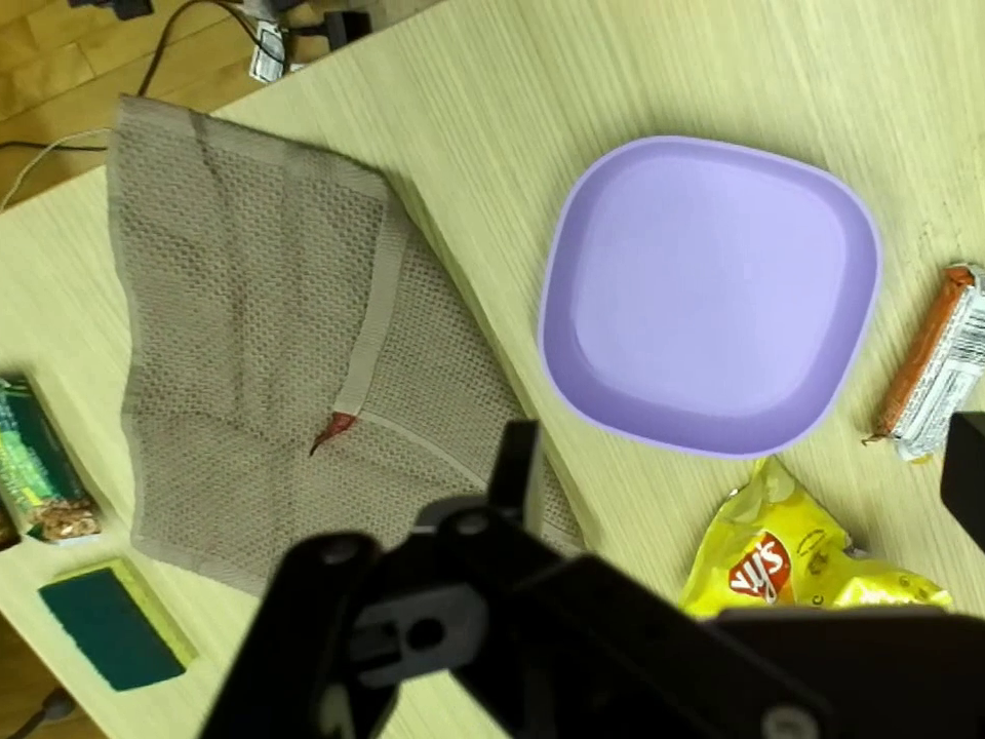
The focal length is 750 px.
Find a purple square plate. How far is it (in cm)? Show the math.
Position in the image: (708, 287)
Opposite edges: (548, 261), (865, 334)
Size in pixels = sqrt((865 - 548)^2 + (334 - 261)^2) = 325 px
True size ≈ 18.6 cm
Depth = focal length * true size / size in pixels = 750 * 18.6 / 325 = 42.9 cm
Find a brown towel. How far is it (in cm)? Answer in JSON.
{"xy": [259, 340], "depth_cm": 49.3}
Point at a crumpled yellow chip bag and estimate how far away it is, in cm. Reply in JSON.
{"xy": [782, 549], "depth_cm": 47.2}
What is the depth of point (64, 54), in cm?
118.0
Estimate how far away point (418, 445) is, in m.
0.514
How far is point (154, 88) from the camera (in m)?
1.187
